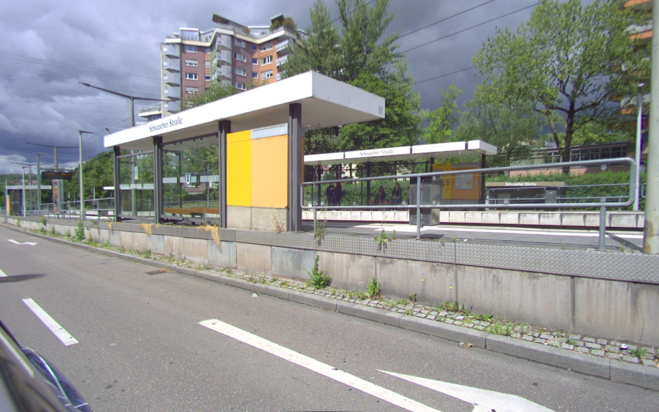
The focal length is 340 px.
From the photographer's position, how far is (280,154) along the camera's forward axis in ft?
21.1

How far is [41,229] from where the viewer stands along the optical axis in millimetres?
21839

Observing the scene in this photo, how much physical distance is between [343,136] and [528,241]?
32.2 metres

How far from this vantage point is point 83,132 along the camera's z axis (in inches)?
619

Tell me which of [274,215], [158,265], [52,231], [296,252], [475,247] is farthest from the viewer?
[52,231]

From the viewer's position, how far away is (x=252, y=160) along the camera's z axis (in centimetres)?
707

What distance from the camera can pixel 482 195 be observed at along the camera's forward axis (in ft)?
47.7

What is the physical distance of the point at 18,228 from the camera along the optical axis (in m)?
28.5

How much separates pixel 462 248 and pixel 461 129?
35.9 m

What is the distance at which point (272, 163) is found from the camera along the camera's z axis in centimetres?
662

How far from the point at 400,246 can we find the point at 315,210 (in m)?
1.72

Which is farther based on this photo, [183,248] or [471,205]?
[183,248]

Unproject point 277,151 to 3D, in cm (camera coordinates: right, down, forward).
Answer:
(-89, -98, 651)

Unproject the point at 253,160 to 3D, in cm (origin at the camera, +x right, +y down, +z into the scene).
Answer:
(-144, -87, 697)

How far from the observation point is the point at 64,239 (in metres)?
16.4

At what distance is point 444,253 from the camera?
4335 millimetres

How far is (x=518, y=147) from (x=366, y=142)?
581 inches

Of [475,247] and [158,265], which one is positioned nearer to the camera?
[475,247]

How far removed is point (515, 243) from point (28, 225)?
32.6m

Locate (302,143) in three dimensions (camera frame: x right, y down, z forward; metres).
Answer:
(-0.41, -1.11, 6.34)

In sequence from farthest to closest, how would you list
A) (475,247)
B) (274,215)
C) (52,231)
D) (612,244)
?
(52,231), (274,215), (475,247), (612,244)

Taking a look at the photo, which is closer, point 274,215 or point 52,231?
point 274,215

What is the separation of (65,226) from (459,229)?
63.5ft
